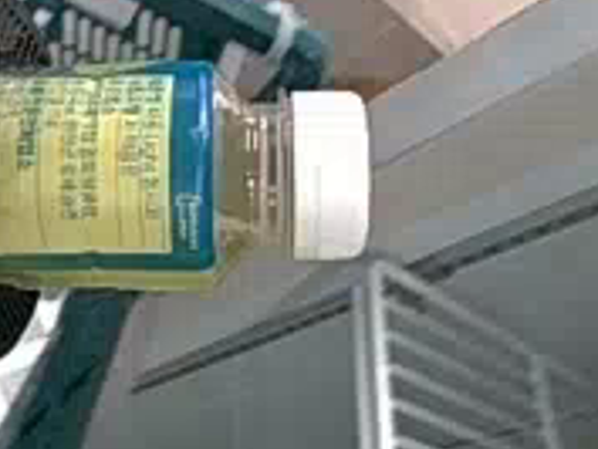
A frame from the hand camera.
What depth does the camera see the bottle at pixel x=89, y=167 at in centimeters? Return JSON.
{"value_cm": 15.1}
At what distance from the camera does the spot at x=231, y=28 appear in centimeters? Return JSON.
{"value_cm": 21.2}
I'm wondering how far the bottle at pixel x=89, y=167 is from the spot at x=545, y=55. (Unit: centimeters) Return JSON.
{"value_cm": 19.8}
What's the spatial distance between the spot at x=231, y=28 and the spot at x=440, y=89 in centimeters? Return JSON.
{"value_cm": 12.8}
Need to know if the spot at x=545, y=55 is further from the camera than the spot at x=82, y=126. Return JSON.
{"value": true}
